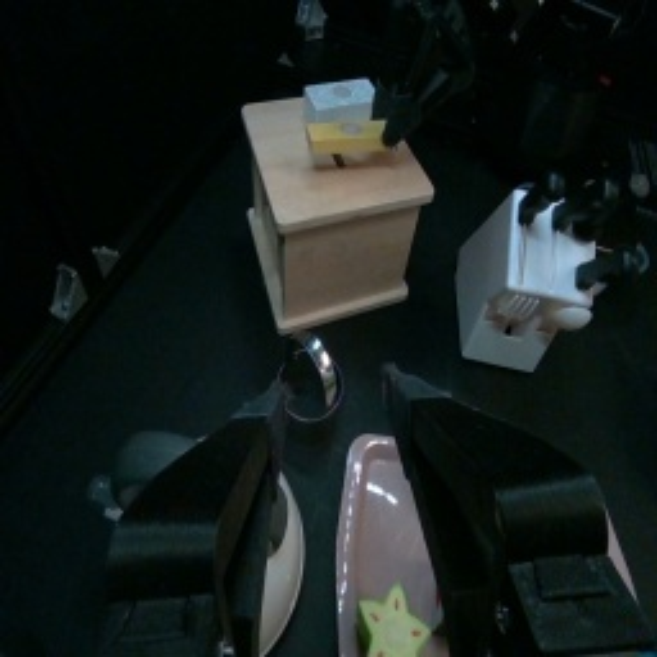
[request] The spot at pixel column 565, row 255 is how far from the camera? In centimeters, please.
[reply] That's 34.5 centimeters.
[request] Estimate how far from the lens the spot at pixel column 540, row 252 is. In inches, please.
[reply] The camera is 13.6 inches from the spot at pixel column 540, row 252.
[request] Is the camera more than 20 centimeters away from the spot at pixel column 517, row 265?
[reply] yes
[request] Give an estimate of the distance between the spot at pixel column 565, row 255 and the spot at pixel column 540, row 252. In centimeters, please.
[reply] It comes to 2.2 centimeters.
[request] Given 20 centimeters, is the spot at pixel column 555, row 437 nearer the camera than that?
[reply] no
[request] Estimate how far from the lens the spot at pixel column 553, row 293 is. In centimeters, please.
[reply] Approximately 33.4 centimeters.
